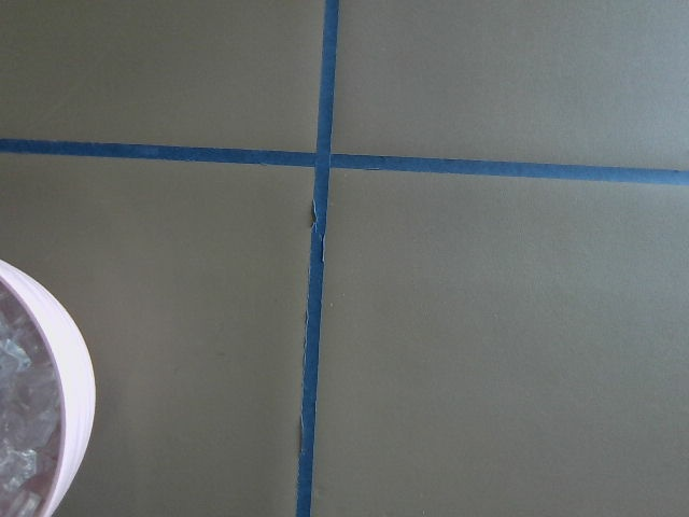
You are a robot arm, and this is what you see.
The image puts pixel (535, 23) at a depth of 13.9 in.
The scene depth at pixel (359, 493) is 13.5 in.
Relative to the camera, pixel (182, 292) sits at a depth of 13.7 in.
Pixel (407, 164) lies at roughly 13.8 in from the camera.
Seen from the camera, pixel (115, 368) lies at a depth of 13.7 in.
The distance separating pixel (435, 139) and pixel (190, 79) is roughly 7.0 in.
